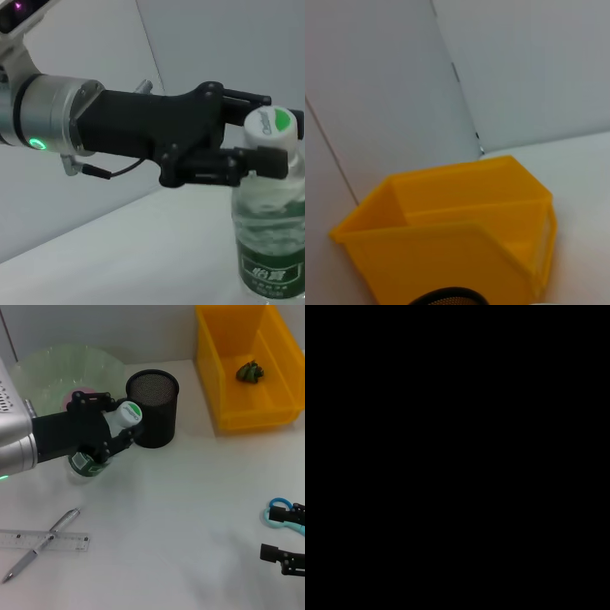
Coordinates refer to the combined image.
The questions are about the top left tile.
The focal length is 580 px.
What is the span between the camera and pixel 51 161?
922mm

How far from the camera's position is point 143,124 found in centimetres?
37.8

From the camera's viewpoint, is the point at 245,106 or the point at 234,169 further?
the point at 245,106

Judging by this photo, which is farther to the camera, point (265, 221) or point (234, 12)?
point (234, 12)

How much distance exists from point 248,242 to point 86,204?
554 mm

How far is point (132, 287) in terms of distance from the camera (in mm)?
613

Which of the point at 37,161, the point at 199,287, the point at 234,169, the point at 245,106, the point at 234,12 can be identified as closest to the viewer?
the point at 234,169

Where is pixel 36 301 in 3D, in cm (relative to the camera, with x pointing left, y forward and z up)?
(13.2, 66.5, -17.0)

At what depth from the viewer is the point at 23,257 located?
870mm

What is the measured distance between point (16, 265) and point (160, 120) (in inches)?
20.98

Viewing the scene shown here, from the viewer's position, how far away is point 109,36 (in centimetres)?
96.2

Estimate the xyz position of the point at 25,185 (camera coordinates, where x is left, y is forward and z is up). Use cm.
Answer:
(19.5, 90.3, -5.1)

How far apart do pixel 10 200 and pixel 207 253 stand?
1.229ft

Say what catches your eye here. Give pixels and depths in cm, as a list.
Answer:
- bottle [275, 226]: 40.9 cm

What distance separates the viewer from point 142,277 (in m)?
0.63

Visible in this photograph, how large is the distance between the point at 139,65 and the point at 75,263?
1.240ft

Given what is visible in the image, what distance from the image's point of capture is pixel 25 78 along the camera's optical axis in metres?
0.42

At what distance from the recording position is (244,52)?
2.633 feet
